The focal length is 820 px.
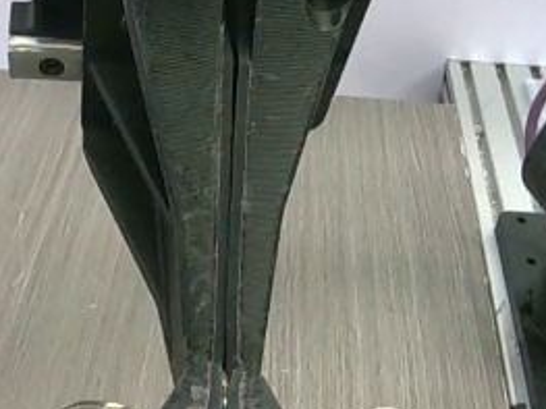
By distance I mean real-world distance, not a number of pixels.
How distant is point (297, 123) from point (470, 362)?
35.4 centimetres

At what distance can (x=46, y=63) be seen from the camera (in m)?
0.192

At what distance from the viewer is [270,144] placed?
0.147 meters

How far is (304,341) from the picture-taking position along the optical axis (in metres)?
0.471

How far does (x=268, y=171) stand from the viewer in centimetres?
14.8

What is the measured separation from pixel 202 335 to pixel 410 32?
0.607 metres

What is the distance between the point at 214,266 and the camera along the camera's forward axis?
0.148m

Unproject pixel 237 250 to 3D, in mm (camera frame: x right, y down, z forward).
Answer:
(-6, 8, 149)

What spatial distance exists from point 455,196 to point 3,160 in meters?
0.326

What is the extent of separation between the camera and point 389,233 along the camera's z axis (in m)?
0.551

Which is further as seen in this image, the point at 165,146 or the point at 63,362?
the point at 63,362

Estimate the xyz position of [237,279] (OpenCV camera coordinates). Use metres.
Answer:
(-0.007, 0.014, 0.149)

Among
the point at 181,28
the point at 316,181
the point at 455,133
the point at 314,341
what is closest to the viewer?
the point at 181,28

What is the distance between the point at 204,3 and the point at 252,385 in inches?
2.53

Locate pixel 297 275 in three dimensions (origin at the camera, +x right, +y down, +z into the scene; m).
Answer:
(0.015, 0.045, 0.514)

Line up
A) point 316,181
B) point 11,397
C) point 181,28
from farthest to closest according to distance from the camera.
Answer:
point 316,181, point 11,397, point 181,28

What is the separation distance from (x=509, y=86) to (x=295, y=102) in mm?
601

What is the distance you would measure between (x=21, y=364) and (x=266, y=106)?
0.346 meters

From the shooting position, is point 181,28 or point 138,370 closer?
point 181,28

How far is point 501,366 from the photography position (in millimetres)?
466

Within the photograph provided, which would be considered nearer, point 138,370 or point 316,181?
point 138,370

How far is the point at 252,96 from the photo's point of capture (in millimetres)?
145

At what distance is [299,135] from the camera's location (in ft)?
0.487
